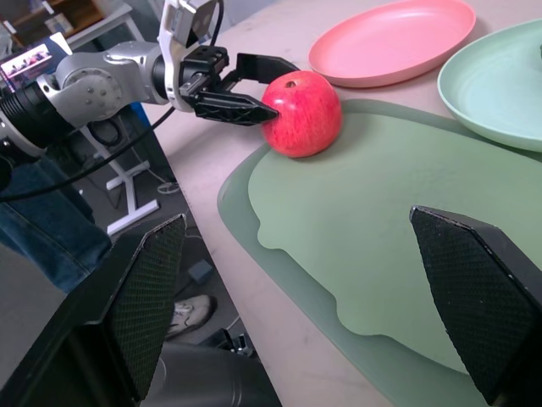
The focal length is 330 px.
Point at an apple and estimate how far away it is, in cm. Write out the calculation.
Location: (306, 127)
Endpoints: (300, 70), (303, 156)
Size in pixels = sqrt((303 - 300)^2 + (156 - 70)^2) = 86 px
True size: about 7.7 cm
Distance from the camera = focal length * true size / size in pixels = 330 * 7.7 / 86 = 29.5 cm
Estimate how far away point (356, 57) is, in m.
0.422
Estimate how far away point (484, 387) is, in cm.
6.9
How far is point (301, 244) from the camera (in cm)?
25.7
